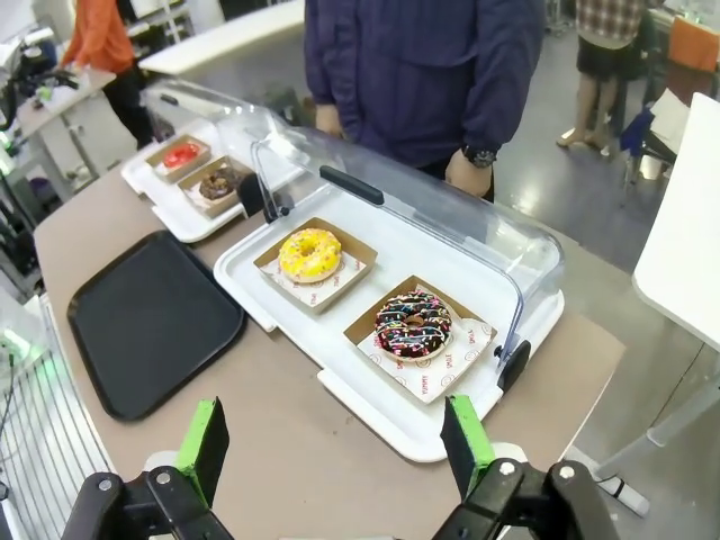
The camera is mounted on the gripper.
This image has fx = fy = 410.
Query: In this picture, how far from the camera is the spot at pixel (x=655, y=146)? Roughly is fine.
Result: 163 centimeters
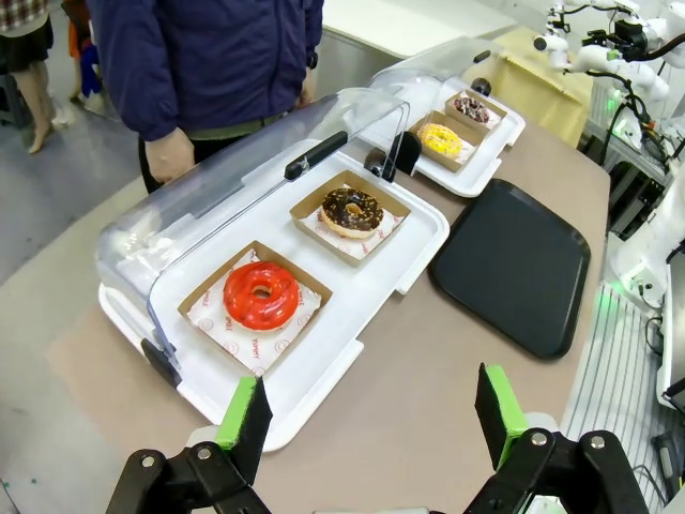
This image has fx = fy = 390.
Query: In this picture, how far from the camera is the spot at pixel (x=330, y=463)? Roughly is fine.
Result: 39 centimeters
